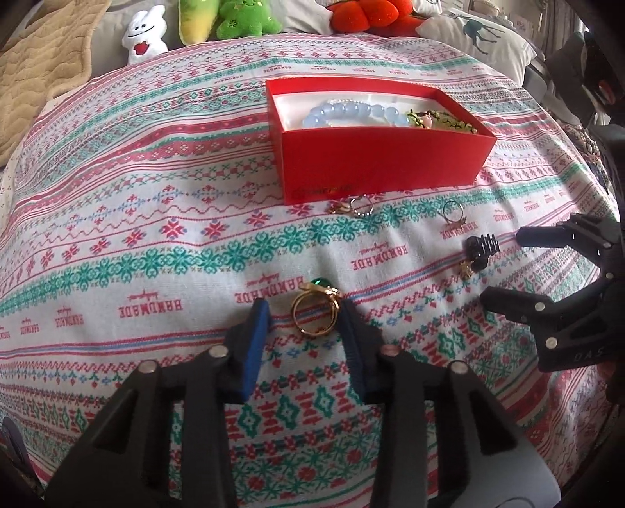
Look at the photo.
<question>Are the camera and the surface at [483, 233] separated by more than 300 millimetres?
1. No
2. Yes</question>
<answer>1. No</answer>
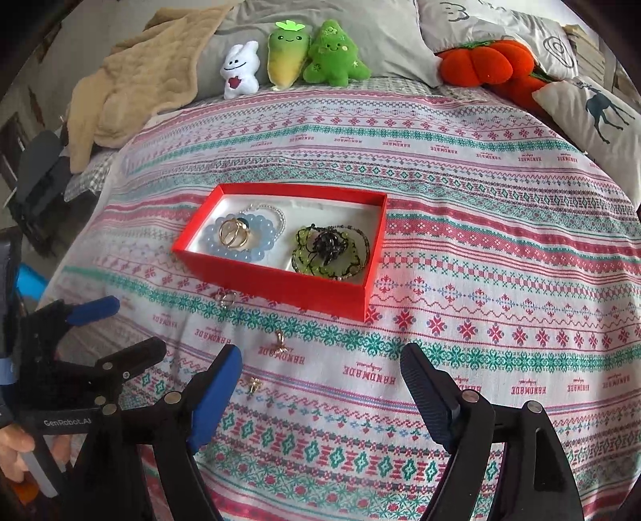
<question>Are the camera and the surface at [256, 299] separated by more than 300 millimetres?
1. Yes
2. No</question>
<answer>2. No</answer>
